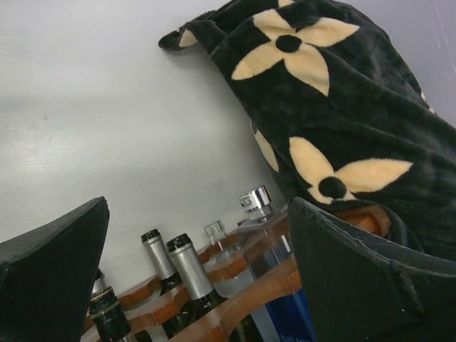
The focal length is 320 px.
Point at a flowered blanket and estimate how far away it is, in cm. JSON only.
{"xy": [361, 149], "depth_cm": 36.4}
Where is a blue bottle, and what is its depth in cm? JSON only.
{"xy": [262, 232], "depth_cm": 34.5}
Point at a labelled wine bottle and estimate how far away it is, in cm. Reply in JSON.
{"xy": [205, 297], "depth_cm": 33.5}
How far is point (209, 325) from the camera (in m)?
0.239
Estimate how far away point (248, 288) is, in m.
0.277
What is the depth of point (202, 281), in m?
0.342
